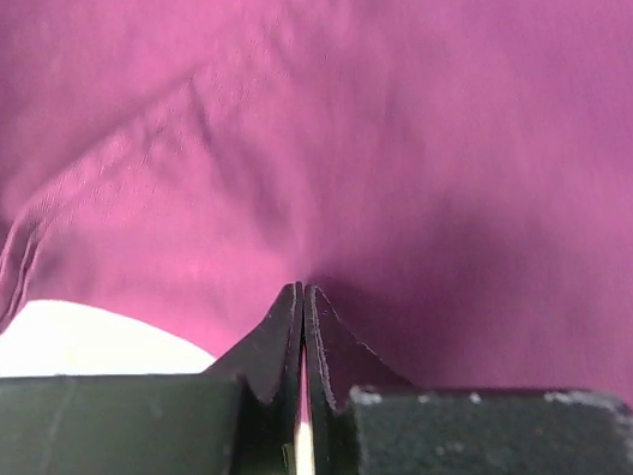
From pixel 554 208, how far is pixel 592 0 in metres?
0.041

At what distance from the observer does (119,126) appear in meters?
0.145

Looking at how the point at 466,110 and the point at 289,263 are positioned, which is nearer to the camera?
the point at 466,110

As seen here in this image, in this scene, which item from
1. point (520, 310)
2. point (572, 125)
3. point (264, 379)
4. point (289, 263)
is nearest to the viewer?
point (264, 379)

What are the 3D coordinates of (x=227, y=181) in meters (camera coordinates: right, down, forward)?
(-0.026, -0.016, 0.136)

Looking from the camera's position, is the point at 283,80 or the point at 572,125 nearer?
the point at 572,125

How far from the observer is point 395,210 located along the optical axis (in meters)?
0.121

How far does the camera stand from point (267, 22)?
4.59 inches

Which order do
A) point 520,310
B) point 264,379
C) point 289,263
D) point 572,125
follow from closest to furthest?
1. point 264,379
2. point 572,125
3. point 520,310
4. point 289,263

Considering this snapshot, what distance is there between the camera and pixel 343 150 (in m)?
0.121

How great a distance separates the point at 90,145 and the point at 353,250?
9.0 cm

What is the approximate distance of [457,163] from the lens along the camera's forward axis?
4.31 inches

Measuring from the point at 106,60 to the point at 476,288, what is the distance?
12.8 centimetres

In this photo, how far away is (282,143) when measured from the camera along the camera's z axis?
128 mm

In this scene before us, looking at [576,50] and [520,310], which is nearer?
[576,50]

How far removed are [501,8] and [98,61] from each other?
117 millimetres

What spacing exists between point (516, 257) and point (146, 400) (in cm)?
10.0

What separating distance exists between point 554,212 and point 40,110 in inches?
6.15

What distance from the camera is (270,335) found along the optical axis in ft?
0.330

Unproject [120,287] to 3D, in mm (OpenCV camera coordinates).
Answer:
(-69, 18, 164)

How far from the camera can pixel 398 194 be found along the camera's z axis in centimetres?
11.9

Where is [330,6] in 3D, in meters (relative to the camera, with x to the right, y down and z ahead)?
(0.003, -0.053, 0.107)

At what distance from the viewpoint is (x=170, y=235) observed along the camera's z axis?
14.7 centimetres
